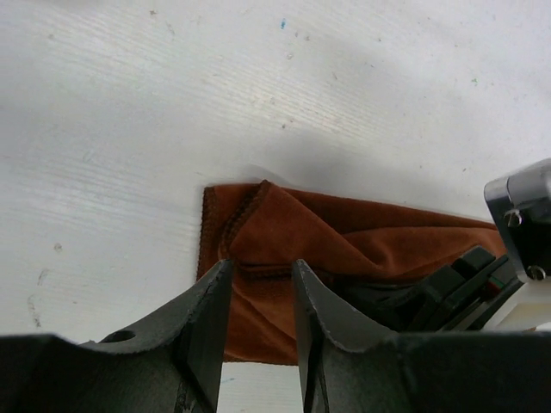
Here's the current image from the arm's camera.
How far away along the pointing direction is the rust-brown towel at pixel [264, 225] from the gripper fingertips? Answer in a sentence.
The approach depth from the fingertips to the rust-brown towel is about 5.8 cm.

Is the pointing axis of your fingers within 3 cm of the rust-brown towel? (Y/N)
N

